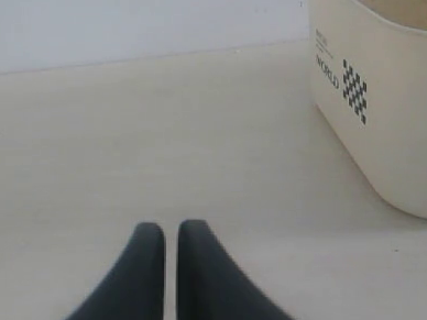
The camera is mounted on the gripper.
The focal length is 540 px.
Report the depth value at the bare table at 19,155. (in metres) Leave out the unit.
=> 0.515
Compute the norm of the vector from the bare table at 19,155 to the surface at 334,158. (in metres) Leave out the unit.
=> 0.294
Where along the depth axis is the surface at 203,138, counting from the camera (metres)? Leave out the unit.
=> 0.515
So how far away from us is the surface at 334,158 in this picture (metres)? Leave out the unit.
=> 0.472
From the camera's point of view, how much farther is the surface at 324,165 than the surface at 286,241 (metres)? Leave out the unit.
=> 0.071
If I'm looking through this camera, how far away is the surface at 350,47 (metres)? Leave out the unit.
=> 0.402
